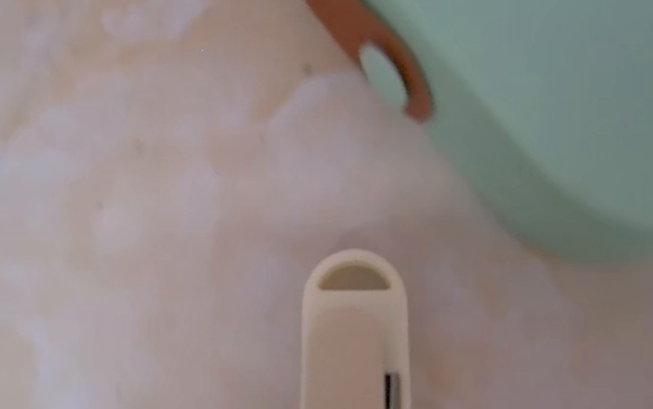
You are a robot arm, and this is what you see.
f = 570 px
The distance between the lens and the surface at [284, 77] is 4.7 inches.
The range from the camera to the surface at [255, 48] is 4.8 inches.
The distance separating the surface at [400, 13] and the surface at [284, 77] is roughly 1.4 inches.
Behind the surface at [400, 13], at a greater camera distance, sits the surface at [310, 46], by 1.2 inches.
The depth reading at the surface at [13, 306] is 4.4 inches.
